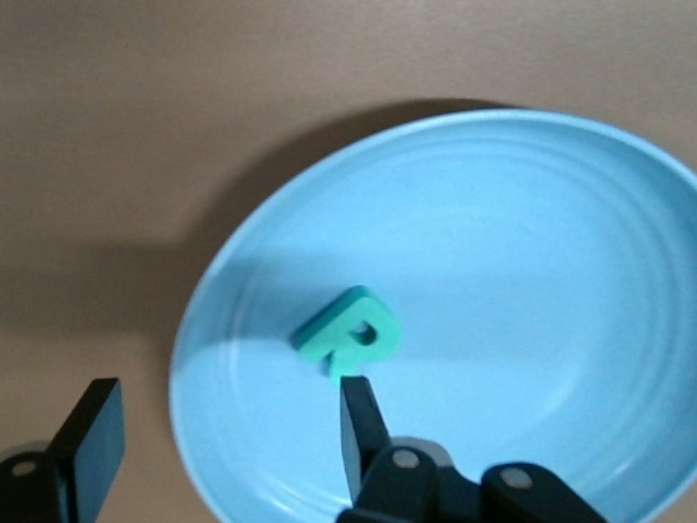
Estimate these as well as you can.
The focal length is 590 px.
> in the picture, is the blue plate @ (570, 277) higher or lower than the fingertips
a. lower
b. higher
b.
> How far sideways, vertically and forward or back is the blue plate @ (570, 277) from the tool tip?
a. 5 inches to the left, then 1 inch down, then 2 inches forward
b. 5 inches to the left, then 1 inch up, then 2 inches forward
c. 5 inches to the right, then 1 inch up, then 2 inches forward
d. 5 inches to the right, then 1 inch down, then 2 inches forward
c.
